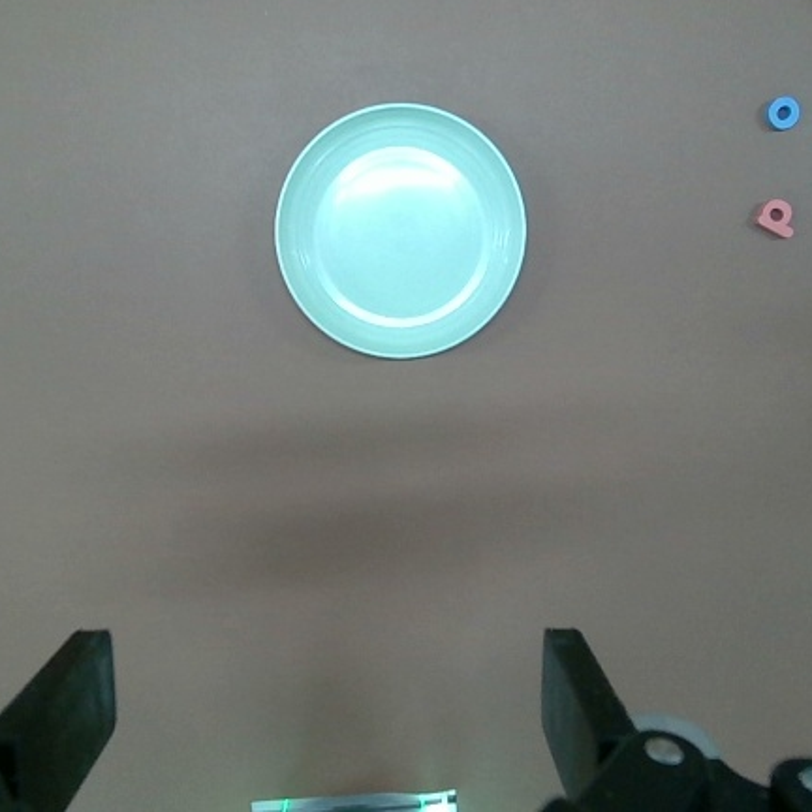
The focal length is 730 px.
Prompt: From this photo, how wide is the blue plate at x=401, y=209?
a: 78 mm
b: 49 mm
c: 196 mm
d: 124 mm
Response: c

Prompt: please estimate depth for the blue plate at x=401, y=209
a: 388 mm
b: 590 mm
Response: b

